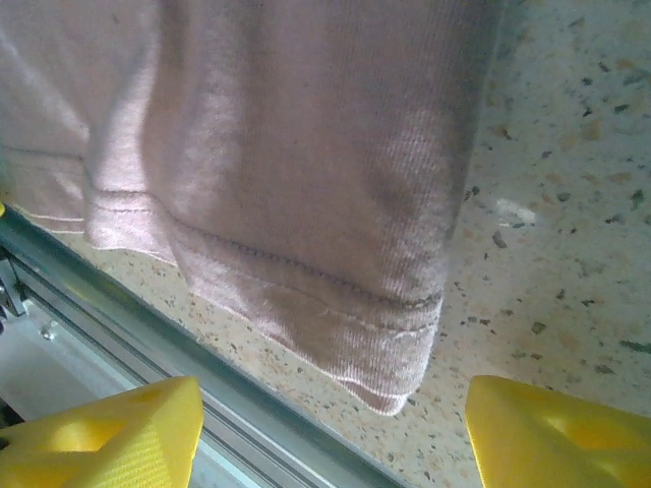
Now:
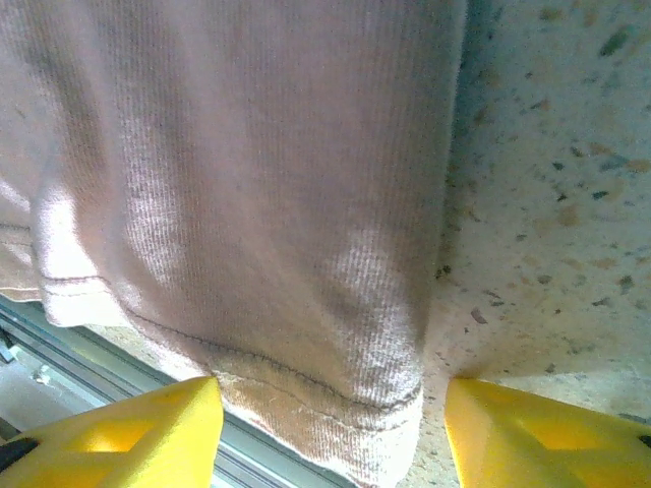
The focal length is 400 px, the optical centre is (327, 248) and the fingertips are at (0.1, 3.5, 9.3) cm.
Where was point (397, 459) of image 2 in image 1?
[410, 368]
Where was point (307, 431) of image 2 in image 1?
[328, 338]
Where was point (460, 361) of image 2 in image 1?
[476, 291]
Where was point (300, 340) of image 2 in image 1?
[336, 238]
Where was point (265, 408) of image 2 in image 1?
[290, 316]
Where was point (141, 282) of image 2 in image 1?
[195, 183]
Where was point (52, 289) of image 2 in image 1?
[100, 202]
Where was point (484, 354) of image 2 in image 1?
[500, 281]
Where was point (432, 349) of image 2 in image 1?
[452, 278]
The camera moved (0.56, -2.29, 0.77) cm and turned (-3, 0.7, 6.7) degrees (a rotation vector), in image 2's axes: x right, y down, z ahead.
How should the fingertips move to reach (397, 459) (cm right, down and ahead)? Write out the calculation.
Same point in image 1: (410, 368)
Lens distortion: small
With the camera's turn undone = (410, 368) rotated by (3, -0.7, -6.7) degrees = (416, 335)
Disparity in y = 335 - 459 = -124 px
Pixels from centre = 335 - 248 = 87 px
Depth = (focal length · move down - pixels from centre · move ahead) / disparity = (400 · (-2.29) - 87 · 0.77) / (-124) = (-916 - 66.99) / (-124) = -982.99 / (-124) = 7.9 cm
Right of the camera = (x - centre x) · depth / focal length = (397 - 327) · 7.9 / 400 = 1.4 cm
Down from the camera = (y - centre y) · depth / focal length = (459 - 248) · 7.9 / 400 = 4.2 cm
Offset = (right, down, depth) - fingertips = (1.4, 4.2, 7.9) - (0.1, 3.5, 9.3) = (1.3, 0.7, -1.4) cm
Between the fingers? yes
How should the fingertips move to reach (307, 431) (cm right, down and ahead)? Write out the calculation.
Same point in image 1: (328, 338)
Lens distortion: small
With the camera's turn undone = (328, 338) rotated by (3, -0.7, -6.7) degrees = (332, 316)
Disparity in y = 316 - 431 = -115 px
Pixels from centre = 316 - 248 = 68 px
Depth = (focal length · move down - pixels from centre · move ahead) / disparity = (400 · (-2.29) - 68 · 0.77) / (-115) = (-916 - 52.36) / (-115) = -968.36 / (-115) = 8.4 cm
Right of the camera = (x - centre x) · depth / focal length = (307 - 327) · 8.4 / 400 = -0.4 cm
Down from the camera = (y - centre y) · depth / focal length = (431 - 248) · 8.4 / 400 = 3.8 cm
Offset = (right, down, depth) - fingertips = (-0.4, 3.8, 8.4) - (0.1, 3.5, 9.3) = (-0.5, 0.3, -0.9) cm
Between the fingers? yes
